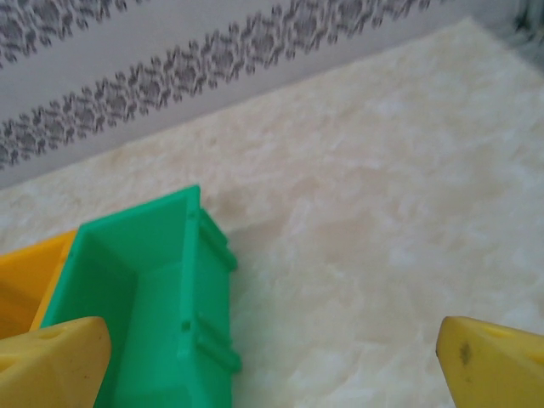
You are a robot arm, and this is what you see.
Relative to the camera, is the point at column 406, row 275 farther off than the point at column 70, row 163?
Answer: no
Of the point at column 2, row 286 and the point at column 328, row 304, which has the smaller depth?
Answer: the point at column 328, row 304
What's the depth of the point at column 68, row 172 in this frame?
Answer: 22.3 inches
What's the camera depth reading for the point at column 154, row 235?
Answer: 11.8 inches
